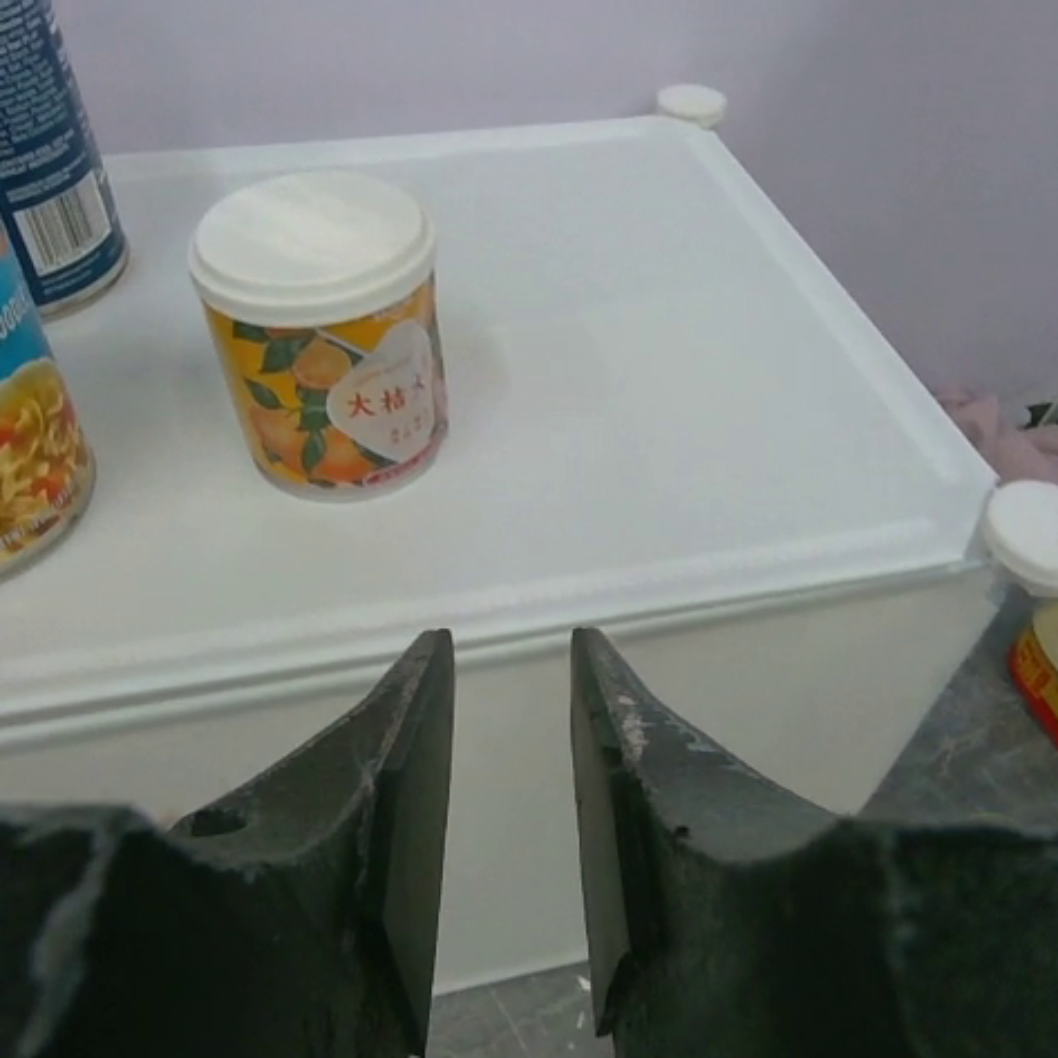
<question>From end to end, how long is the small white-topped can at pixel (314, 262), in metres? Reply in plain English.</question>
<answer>The estimate for the length of the small white-topped can at pixel (314, 262) is 0.093 metres.</answer>
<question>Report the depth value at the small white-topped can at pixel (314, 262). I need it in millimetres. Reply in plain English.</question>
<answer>The distance between the lens and the small white-topped can at pixel (314, 262) is 221 millimetres.</answer>
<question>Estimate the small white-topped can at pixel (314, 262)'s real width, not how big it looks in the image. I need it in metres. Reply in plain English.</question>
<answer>The breadth of the small white-topped can at pixel (314, 262) is about 0.060 metres.</answer>
